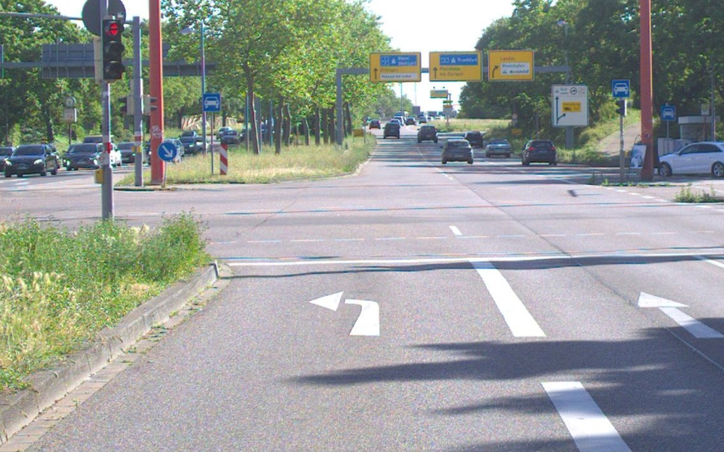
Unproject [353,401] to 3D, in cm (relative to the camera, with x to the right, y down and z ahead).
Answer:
(-5, 102, 1280)

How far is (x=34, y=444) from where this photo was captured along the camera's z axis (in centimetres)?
1094

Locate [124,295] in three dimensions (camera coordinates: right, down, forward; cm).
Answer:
(-197, 57, 1833)

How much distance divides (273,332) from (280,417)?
5353mm

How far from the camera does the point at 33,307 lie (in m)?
14.5

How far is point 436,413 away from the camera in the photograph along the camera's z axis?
12310 mm

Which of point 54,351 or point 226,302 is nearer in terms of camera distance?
point 54,351

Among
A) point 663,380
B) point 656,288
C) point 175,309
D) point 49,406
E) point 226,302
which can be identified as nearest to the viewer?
point 49,406

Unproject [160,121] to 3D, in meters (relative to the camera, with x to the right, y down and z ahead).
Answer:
(-6.37, -3.30, 69.77)

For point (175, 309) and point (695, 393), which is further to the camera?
point (175, 309)

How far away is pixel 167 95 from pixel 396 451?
59439 mm

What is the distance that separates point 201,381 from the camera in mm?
13796

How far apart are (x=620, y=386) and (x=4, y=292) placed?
4.12 metres

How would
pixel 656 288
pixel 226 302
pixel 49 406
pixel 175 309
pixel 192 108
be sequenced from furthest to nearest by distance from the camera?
pixel 192 108
pixel 656 288
pixel 226 302
pixel 175 309
pixel 49 406

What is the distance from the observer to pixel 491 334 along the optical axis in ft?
56.3

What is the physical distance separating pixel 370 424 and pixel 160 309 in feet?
20.4

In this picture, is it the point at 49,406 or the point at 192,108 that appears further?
the point at 192,108

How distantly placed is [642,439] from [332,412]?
196cm

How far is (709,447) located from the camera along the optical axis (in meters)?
11.1

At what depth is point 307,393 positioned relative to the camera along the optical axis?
43.1ft

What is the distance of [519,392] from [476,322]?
4987 millimetres

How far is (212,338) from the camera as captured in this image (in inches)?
659

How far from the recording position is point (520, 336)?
17019 millimetres
